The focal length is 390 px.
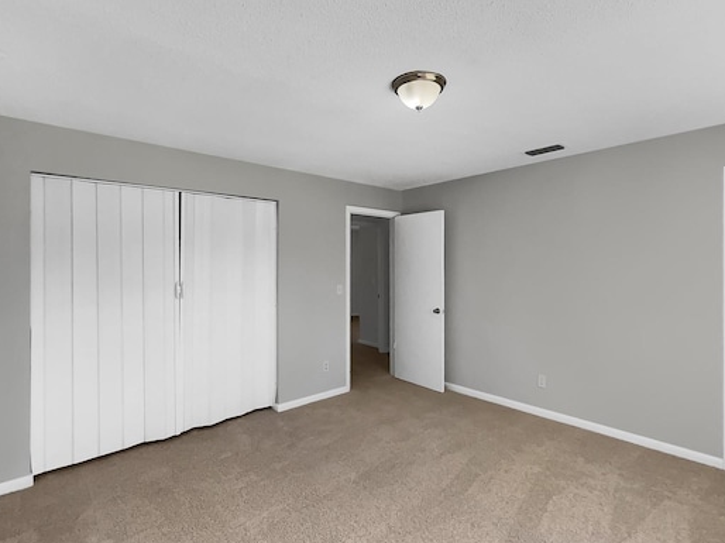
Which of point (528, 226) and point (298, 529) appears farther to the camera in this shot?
point (528, 226)

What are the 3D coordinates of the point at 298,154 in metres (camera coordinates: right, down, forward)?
(-0.55, -1.02, 3.38)

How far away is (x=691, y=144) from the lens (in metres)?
2.74

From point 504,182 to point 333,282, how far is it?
208cm

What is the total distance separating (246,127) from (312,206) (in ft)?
4.69

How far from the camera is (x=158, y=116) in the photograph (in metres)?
2.53

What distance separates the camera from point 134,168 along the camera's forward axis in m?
3.02

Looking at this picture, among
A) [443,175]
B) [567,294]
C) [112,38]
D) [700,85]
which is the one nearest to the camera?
[112,38]

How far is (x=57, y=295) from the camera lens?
2.75 m

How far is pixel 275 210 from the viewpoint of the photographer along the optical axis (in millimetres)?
3877

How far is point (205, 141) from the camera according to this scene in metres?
3.05

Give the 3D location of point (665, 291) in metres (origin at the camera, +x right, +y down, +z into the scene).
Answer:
(2.32, 0.15, 2.90)

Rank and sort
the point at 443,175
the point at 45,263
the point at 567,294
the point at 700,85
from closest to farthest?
the point at 700,85, the point at 45,263, the point at 567,294, the point at 443,175

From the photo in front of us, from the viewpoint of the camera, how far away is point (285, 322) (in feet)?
12.9

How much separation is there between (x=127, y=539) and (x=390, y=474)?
1539 millimetres

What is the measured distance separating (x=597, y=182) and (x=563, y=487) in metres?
2.39

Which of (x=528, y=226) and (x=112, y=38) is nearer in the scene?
(x=112, y=38)

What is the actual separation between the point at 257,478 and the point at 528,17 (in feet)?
9.80

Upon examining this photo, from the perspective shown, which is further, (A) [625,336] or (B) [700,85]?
(A) [625,336]

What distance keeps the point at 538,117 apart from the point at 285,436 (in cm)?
310

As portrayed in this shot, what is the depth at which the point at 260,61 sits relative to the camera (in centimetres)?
183

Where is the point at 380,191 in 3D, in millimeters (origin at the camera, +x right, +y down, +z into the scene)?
(227, -989, 4755)

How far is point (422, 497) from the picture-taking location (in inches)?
94.4
